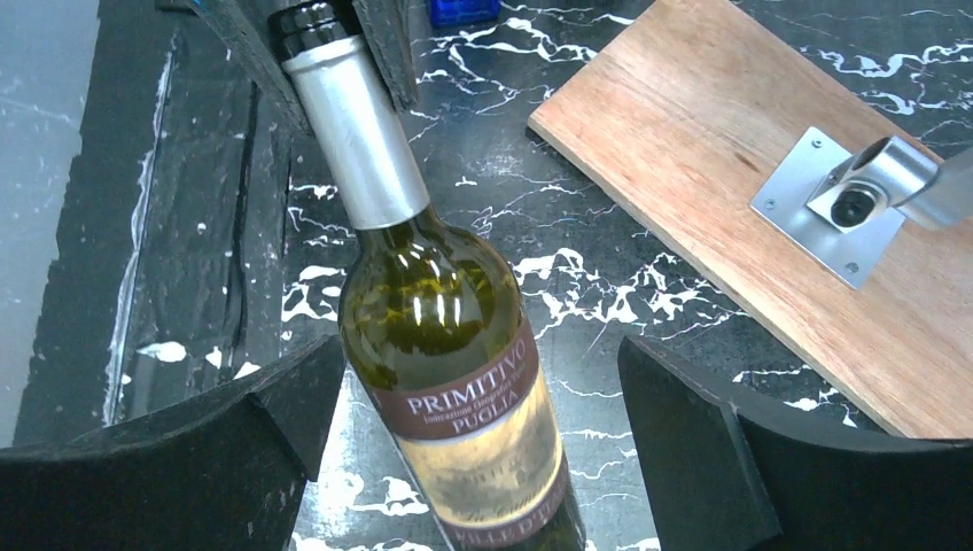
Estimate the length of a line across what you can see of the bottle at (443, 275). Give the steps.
True size ≈ 6.2 cm
Edges: (339, 307), (502, 258)
Size in pixels = sqrt((502 - 339)^2 + (307 - 258)^2) = 170 px
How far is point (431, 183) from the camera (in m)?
0.379
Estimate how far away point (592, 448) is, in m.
0.333
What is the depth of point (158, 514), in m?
0.065
